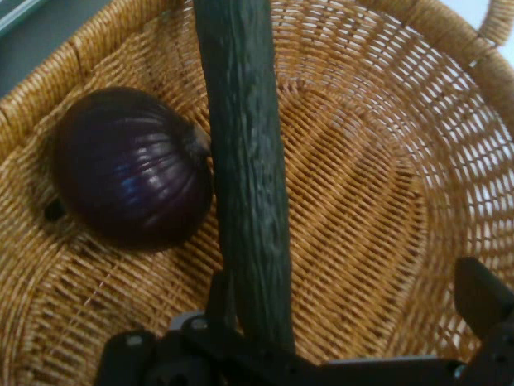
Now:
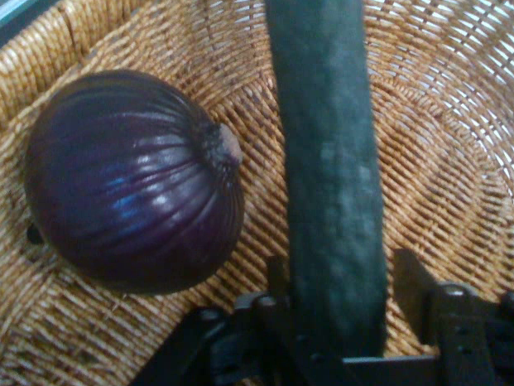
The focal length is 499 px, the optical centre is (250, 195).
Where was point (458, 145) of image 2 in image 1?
[377, 137]
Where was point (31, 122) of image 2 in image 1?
[48, 127]
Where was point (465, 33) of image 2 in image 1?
[379, 50]
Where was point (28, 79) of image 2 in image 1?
[49, 96]
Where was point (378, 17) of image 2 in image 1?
[312, 39]
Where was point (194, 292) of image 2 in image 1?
[177, 255]
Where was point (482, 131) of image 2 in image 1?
[396, 126]
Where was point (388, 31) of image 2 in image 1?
[320, 49]
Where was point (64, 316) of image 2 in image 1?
[75, 275]
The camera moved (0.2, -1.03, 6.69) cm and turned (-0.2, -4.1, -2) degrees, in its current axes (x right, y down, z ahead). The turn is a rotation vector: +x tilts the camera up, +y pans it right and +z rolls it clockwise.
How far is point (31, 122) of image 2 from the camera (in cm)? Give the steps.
In image 1: (48, 127)
Lens distortion: small
Without the rotation = (48, 127) rotated by (0.2, 4.1, 2) degrees = (91, 121)
Disparity in x = 91 − 31 = 60 px
Pixels from centre = 91 − 250 = -159 px
Depth = (focal length × move right − pixels from centre × move ahead) / disparity = (499 × 0.2 − (-159) × 6.69) / 60 = (99.8 − (-1063.71)) / 60 = 1163.51 / 60 = 19.4 cm
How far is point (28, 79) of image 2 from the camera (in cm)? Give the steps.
In image 1: (49, 96)
Lens distortion: small
Without the rotation = (49, 96) rotated by (0.2, 4.1, 2) degrees = (93, 91)
Disparity in x = 93 − 28 = 65 px
Pixels from centre = 93 − 250 = -157 px
Depth = (focal length × move right − pixels from centre × move ahead) / disparity = (499 × 0.2 − (-157) × 6.69) / 65 = (99.8 − (-1050.33)) / 65 = 1150.13 / 65 = 17.7 cm
